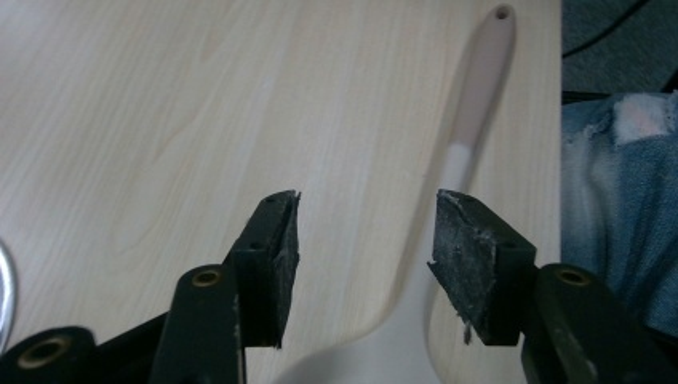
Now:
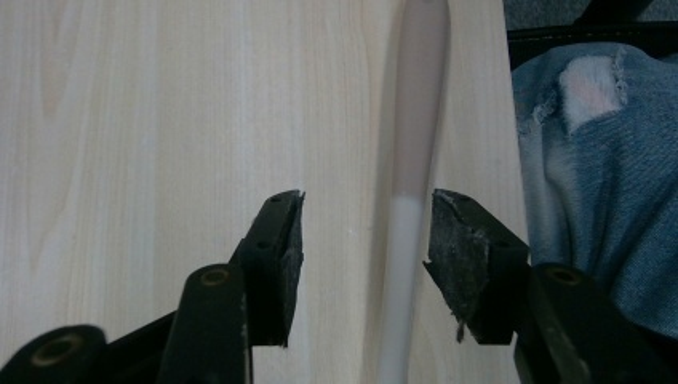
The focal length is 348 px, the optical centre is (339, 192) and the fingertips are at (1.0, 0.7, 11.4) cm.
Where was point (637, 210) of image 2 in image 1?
[675, 225]
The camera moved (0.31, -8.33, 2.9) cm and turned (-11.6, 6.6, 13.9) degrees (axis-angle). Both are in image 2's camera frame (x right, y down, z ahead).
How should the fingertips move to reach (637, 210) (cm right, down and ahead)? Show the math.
Match in image 1: (675, 225)
Lens distortion: small
Corrected for the turn = (675, 225) rotated by (11.6, -6.6, -13.9) degrees = (602, 84)
Shift in y = 84 - 210 = -126 px
Pixels from centre = 84 - 192 = -108 px
Depth = (focal length × move down - pixels from centre × move ahead) / shift = (348 × (-8.33) - (-108) × 2.9) / (-126) = (-2898.84 - (-313.2)) / (-126) = -2585.64 / (-126) = 20.5 cm
Right of the camera ≈ 17.7 cm
Down from the camera ≈ 1.1 cm
Offset = (right, down, depth) - fingertips = (17.7, 1.1, 20.5) - (1.0, 0.7, 11.4) = (16.7, 0.4, 9.1) cm
Between the fingers? no
